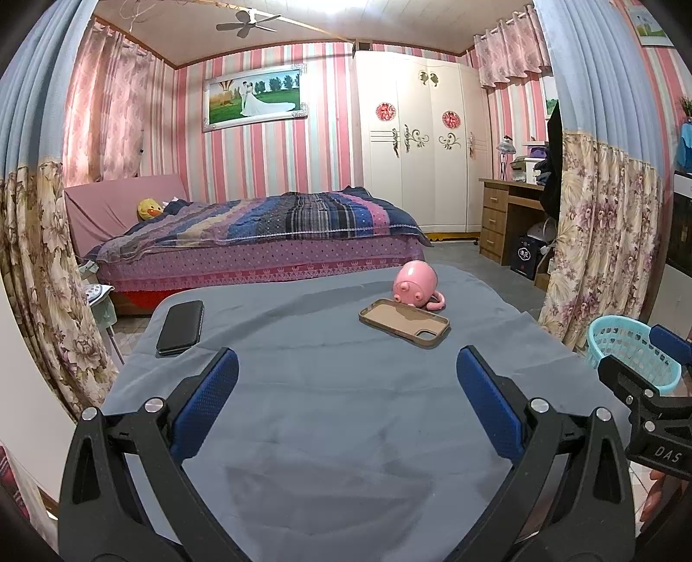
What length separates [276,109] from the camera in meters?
2.715

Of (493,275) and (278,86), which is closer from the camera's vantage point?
(493,275)

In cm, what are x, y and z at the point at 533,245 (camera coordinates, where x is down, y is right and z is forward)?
(-23.6, 148.6, 172.9)

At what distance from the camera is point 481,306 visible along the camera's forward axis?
46.4 centimetres

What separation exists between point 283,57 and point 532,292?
11.976 ft

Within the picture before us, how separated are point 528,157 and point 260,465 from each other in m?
2.654

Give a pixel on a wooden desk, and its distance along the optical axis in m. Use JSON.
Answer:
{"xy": [510, 216], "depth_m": 1.913}

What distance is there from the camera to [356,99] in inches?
96.51

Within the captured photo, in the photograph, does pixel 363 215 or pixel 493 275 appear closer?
pixel 363 215

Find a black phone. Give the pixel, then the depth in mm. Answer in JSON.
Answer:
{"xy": [181, 327], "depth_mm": 407}

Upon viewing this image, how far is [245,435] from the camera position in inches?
9.33

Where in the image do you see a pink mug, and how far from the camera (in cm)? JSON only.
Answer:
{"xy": [415, 285], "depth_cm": 45.8}

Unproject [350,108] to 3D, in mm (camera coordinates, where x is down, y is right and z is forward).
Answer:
(-2044, 54, 2829)

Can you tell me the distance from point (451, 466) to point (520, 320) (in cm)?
31.2

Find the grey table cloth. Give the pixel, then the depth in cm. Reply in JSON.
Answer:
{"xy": [325, 389], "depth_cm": 30.7}

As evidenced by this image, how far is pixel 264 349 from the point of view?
385mm

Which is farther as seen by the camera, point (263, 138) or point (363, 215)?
point (263, 138)

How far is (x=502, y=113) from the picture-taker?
2.225m

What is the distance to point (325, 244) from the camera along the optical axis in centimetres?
132.4

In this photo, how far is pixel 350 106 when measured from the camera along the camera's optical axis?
2814 millimetres

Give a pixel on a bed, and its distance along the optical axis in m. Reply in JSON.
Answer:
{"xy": [268, 242], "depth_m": 1.292}

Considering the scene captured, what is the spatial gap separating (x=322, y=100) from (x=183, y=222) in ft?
7.411

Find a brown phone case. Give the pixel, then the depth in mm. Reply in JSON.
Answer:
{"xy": [405, 322], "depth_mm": 437}
